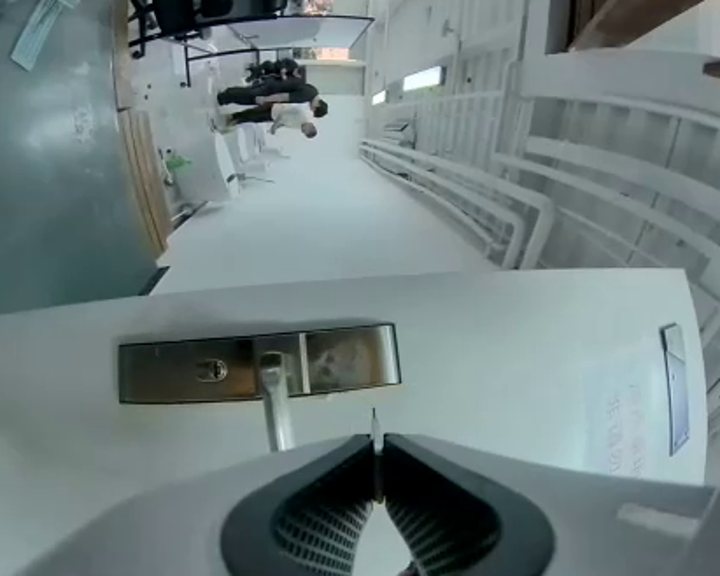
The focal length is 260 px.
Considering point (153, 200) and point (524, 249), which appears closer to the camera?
point (524, 249)

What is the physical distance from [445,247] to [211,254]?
5.580ft

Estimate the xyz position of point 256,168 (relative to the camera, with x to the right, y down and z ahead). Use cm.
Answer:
(-136.3, -159.2, 326.0)

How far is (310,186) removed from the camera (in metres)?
2.990

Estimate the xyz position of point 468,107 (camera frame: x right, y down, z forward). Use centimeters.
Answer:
(96.5, -165.0, 206.1)

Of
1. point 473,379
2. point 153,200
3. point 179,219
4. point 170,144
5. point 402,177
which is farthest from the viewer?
point 402,177

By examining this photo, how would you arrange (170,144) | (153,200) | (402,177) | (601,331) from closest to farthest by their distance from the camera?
(601,331) → (153,200) → (170,144) → (402,177)

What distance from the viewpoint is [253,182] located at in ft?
10.320

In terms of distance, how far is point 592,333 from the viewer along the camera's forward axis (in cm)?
33.2

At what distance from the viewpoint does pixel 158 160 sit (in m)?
1.741

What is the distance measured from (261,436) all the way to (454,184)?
239.3 centimetres

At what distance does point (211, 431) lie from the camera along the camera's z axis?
242 mm

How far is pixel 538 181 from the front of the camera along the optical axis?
1.532m

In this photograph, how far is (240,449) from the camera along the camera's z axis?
0.241 meters

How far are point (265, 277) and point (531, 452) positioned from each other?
5.081ft

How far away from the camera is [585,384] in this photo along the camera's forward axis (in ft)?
1.004

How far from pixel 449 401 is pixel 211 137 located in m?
2.573

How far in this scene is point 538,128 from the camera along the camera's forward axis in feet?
4.435

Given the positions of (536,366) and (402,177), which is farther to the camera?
(402,177)

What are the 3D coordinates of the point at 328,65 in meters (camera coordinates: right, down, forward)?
(-0.562, -3.916, 3.920)

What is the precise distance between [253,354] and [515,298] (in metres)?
0.339

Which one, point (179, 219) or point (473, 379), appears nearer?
point (473, 379)

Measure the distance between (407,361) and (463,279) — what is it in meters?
0.131
